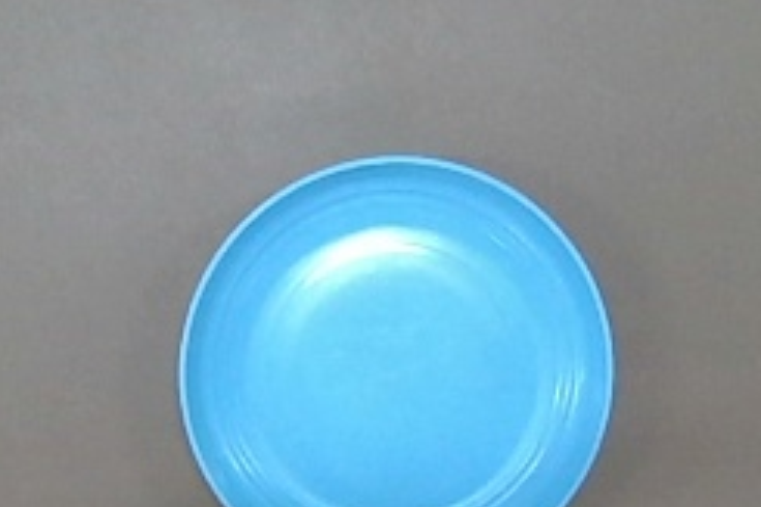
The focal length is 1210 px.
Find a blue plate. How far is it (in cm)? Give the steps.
Pixel: (396, 356)
Edges: (181, 371), (613, 371)
Span in pixels = 613 − 181 = 432 px
Physical span ≈ 19.8 cm
Distance from the camera = focal length × physical span ÷ span in pixels = 1210 × 19.8 ÷ 432 = 55.5 cm
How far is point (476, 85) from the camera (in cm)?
55.4
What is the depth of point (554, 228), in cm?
53.5
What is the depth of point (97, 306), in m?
0.565
